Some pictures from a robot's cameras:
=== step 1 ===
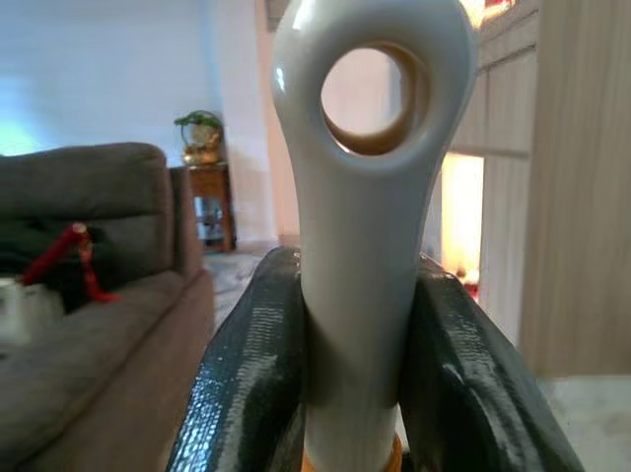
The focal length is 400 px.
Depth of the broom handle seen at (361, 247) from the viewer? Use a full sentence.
The depth of the broom handle seen at (361, 247) is 62 millimetres.
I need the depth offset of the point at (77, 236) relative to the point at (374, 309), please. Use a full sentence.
Measured from the camera, the point at (77, 236) sits behind the point at (374, 309) by 822 millimetres.
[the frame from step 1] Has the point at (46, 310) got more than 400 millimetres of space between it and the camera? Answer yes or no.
Yes.
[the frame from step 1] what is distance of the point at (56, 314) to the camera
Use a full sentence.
Looking through the camera, the point at (56, 314) is about 957 millimetres away.
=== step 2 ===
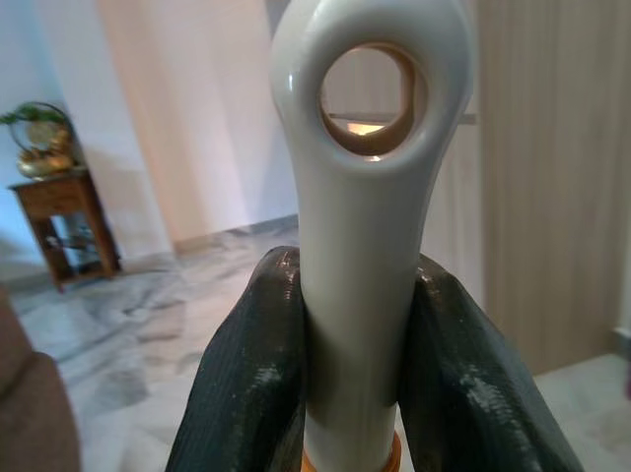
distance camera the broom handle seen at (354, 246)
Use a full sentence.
Along the camera's viewing axis, the broom handle seen at (354, 246) is 61 millimetres out.
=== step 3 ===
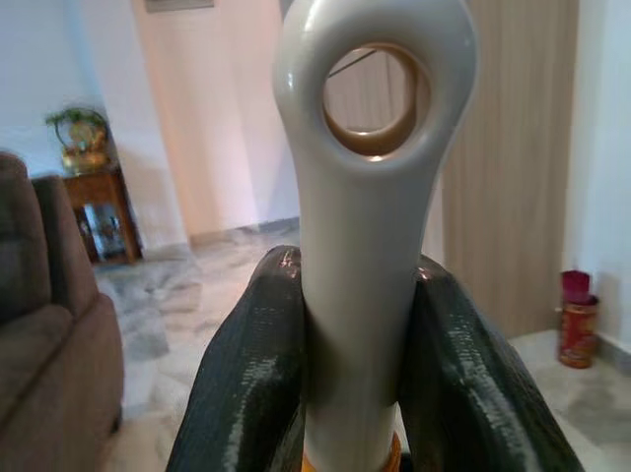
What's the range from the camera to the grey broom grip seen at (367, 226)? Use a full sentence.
Along the camera's viewing axis, the grey broom grip seen at (367, 226) is 60 millimetres out.
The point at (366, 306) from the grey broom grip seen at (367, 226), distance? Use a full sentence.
Going straight from the point at (366, 306) to the grey broom grip seen at (367, 226) covers 14 millimetres.
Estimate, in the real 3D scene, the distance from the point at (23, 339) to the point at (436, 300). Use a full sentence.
From the point at (23, 339) to the point at (436, 300) it is 1015 millimetres.
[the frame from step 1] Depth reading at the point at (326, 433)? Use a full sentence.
The z-distance from the camera to the point at (326, 433) is 82 millimetres.
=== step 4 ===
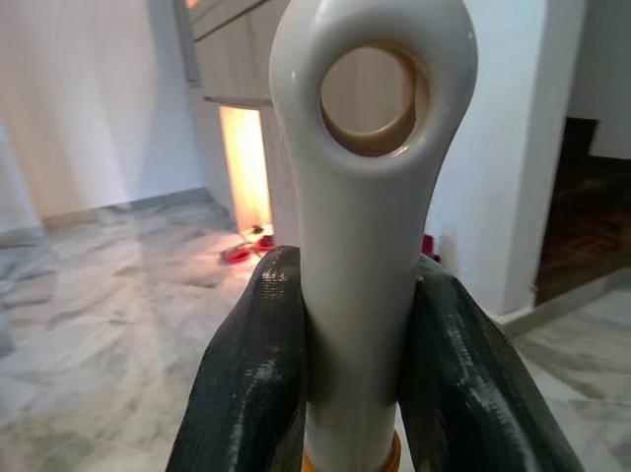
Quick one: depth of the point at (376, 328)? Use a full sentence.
From the viewpoint of this photo, the point at (376, 328) is 70 millimetres away.
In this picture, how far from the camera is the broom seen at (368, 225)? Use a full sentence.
The broom seen at (368, 225) sits 61 millimetres from the camera.
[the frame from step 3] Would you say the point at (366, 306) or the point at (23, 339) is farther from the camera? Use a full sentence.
Out of the point at (366, 306) and the point at (23, 339), the one further from the camera is the point at (23, 339).
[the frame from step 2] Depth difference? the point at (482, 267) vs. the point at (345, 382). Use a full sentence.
The front-to-back separation from the point at (345, 382) back to the point at (482, 267) is 897 millimetres.
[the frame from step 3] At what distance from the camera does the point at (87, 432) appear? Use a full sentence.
The camera sees the point at (87, 432) at a depth of 931 millimetres.
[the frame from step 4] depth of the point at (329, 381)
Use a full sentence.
Looking through the camera, the point at (329, 381) is about 75 millimetres away.
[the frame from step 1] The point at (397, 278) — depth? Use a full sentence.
The camera sees the point at (397, 278) at a depth of 66 millimetres.
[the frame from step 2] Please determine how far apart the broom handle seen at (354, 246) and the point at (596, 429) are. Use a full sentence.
The 3D distance between the broom handle seen at (354, 246) and the point at (596, 429) comes to 1175 millimetres.
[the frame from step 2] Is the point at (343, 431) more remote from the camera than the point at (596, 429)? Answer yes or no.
No.
